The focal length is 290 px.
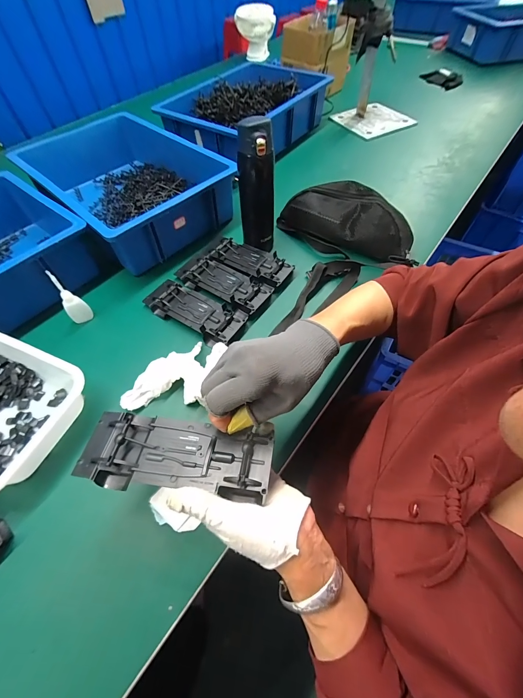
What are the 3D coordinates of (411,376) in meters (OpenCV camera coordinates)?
(0.185, 0.035, 0.364)

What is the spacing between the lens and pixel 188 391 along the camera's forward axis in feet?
1.402

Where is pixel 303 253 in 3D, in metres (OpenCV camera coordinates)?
(0.086, -0.196, 0.614)

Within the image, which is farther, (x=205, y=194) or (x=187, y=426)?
(x=205, y=194)

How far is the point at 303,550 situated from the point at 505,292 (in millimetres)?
277

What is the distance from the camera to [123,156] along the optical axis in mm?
804

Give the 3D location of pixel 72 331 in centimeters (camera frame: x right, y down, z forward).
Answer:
(-34.6, -3.0, 52.6)

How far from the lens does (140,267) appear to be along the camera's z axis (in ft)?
1.882

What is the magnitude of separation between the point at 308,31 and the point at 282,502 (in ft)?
4.060

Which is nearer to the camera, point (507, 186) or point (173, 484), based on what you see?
point (173, 484)

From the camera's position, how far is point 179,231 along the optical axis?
0.599 m

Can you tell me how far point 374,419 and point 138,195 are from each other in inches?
26.41

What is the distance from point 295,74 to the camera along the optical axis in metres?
0.873

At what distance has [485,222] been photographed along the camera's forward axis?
4.565 ft

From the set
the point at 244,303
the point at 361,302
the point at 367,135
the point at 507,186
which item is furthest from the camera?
the point at 507,186

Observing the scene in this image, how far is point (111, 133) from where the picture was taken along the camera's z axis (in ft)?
2.454

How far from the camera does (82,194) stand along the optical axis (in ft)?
2.441

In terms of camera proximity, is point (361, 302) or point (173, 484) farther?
point (361, 302)

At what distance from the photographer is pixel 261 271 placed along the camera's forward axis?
560mm

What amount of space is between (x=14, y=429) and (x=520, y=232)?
192.3cm

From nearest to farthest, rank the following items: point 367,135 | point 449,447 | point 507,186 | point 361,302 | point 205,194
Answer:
point 449,447 → point 361,302 → point 205,194 → point 367,135 → point 507,186

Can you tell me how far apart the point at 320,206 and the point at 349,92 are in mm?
661

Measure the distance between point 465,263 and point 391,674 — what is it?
0.402 meters
